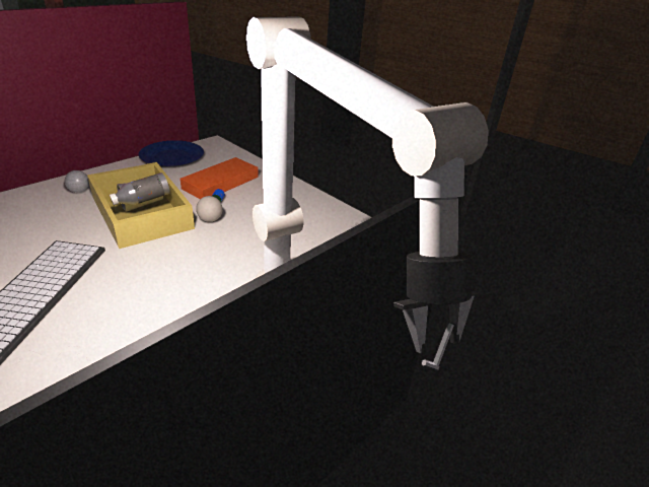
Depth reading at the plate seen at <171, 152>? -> 1.65 meters, roughly.
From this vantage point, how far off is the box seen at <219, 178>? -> It's 1.44 meters away.
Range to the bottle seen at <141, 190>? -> Approximately 1.22 meters.
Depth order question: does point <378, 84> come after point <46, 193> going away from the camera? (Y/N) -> N
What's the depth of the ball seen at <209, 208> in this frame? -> Depth: 1.25 meters.
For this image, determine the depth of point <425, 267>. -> Around 0.55 meters.
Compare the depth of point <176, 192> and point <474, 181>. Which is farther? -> Point <474, 181>, by depth.
